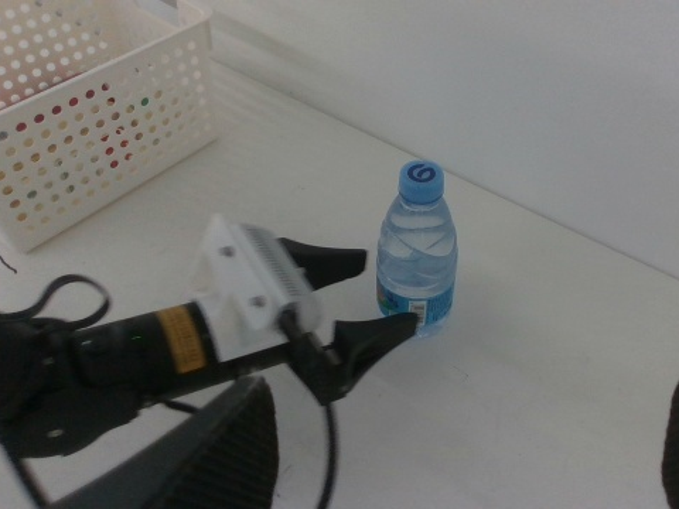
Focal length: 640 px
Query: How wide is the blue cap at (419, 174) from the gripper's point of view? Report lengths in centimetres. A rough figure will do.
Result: My estimate is 3 cm.
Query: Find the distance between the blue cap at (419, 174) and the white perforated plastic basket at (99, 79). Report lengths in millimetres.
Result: They're about 297 mm apart.
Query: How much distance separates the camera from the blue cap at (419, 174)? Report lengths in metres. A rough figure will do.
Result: 0.44 m.
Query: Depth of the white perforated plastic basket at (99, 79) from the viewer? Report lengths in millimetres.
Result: Its depth is about 534 mm.
